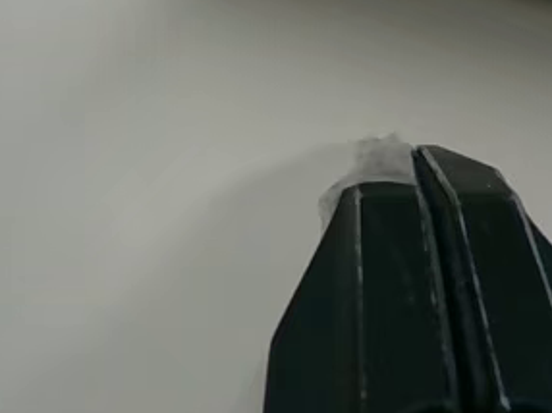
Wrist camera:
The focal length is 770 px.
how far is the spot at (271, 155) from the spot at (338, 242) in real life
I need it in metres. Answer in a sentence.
Going straight from the spot at (338, 242) to the spot at (271, 155) covers 0.034 metres.
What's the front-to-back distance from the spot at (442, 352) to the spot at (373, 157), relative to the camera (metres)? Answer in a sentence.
Seen from the camera, the spot at (373, 157) lies further off than the spot at (442, 352) by about 0.039 metres.
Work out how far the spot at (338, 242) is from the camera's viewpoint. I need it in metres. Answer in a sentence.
In camera coordinates, the spot at (338, 242) has a depth of 0.071 metres.
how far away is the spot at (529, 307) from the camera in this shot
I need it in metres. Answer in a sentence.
The z-distance from the camera to the spot at (529, 307) is 0.064 metres.
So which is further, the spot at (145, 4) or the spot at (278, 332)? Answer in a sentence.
When the spot at (145, 4) and the spot at (278, 332) are compared by camera distance, the farther is the spot at (145, 4).
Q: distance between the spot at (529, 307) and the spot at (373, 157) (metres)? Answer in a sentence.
The distance separating the spot at (529, 307) and the spot at (373, 157) is roughly 0.041 metres.
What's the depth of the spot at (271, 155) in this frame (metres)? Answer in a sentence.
Along the camera's viewing axis, the spot at (271, 155) is 0.103 metres out.
